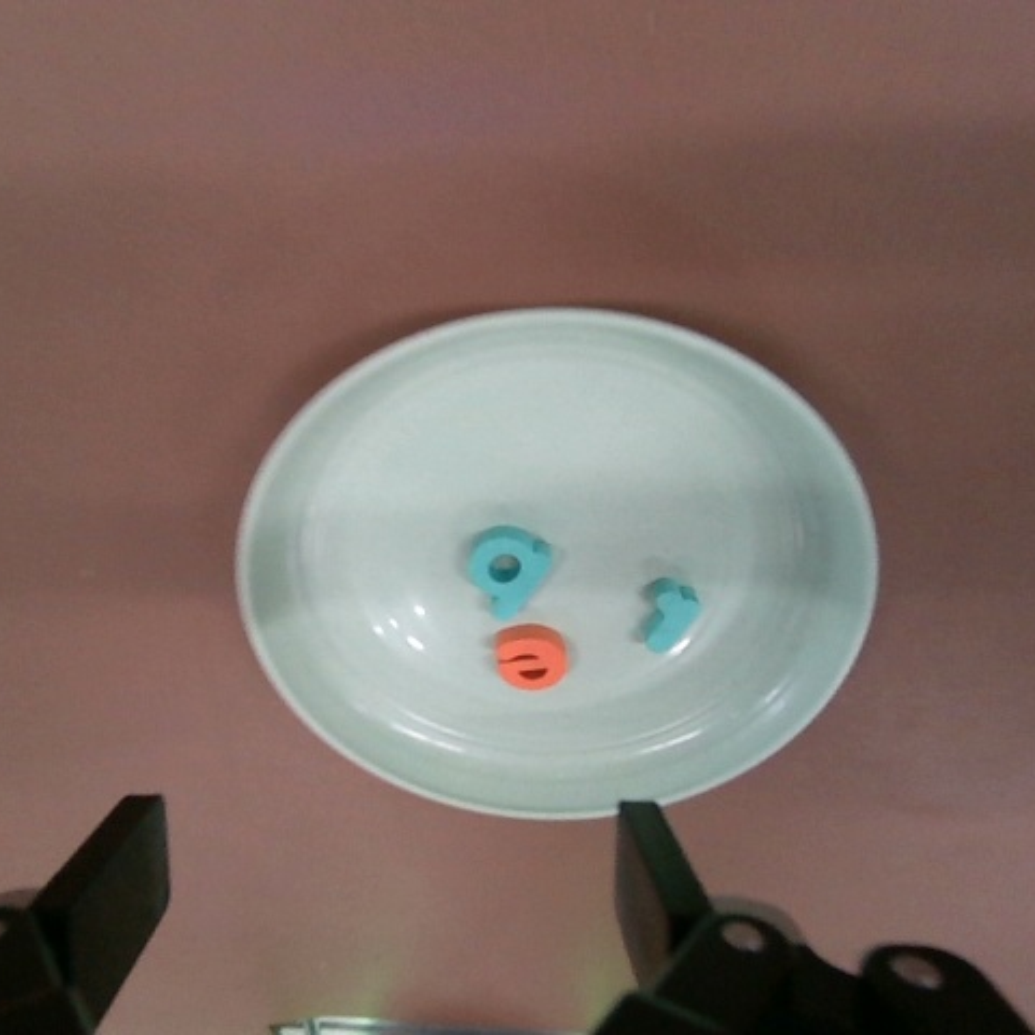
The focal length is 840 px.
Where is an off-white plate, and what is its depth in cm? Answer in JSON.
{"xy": [617, 436], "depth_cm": 25.4}
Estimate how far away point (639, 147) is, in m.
0.214
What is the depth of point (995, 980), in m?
0.390
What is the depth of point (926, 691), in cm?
30.1
